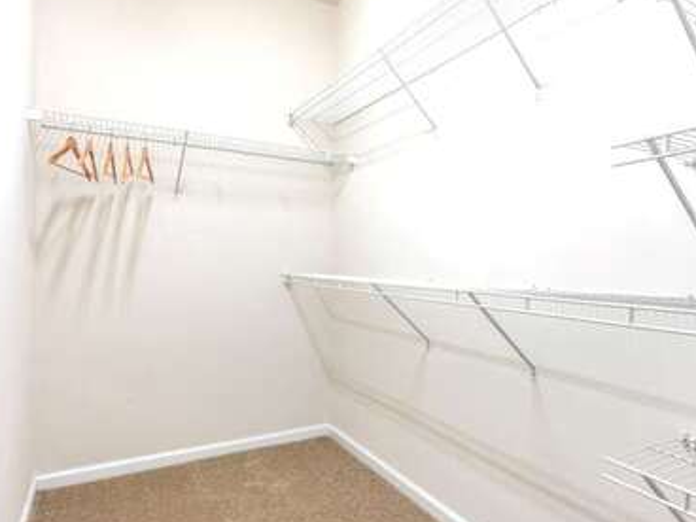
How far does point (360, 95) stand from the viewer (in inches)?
104

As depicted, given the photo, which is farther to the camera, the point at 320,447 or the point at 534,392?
the point at 320,447

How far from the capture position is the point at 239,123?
9.40 feet

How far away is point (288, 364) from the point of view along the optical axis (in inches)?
119

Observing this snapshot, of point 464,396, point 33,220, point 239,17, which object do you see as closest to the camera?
point 464,396

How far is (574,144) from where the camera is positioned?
1.48 m

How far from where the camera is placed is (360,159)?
2767 millimetres

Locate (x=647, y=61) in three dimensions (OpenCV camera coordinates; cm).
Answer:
(77, -51, 126)

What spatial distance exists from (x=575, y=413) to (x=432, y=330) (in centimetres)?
77

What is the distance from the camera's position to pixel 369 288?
244 centimetres

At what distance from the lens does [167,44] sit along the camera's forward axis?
2.74m

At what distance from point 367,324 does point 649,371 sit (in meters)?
1.56

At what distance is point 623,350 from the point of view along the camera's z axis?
1.33 metres

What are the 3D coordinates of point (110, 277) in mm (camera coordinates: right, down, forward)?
(-1115, 81, 2645)

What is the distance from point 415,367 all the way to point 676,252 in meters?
1.31

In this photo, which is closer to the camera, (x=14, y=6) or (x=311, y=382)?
(x=14, y=6)

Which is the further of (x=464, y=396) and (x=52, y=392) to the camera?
(x=52, y=392)

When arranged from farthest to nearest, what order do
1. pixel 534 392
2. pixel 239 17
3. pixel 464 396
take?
pixel 239 17
pixel 464 396
pixel 534 392

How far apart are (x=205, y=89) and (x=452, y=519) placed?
7.74 feet

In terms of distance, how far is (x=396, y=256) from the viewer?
2.44m

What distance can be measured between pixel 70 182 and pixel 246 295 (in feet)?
3.18

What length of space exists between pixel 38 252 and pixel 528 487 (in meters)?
2.31

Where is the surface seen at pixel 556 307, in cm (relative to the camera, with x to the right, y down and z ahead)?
(63, 14, 148)
